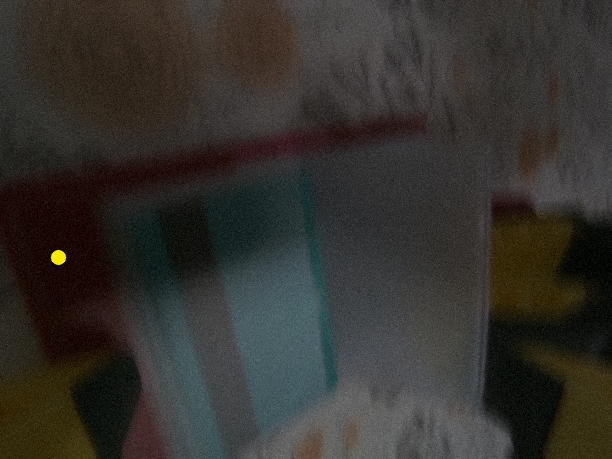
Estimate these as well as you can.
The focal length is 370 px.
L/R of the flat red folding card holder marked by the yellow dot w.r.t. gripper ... left
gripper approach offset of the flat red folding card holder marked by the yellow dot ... 0.6 cm
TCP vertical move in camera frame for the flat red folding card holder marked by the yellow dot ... up
